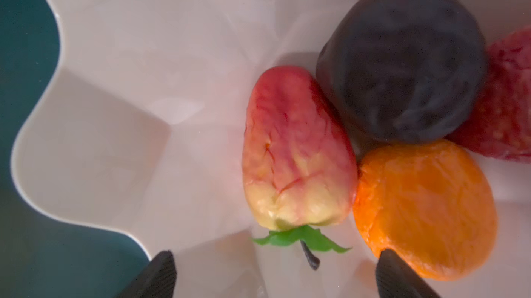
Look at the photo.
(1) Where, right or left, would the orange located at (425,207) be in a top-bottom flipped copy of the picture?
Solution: right
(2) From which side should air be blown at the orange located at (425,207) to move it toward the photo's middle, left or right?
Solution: right
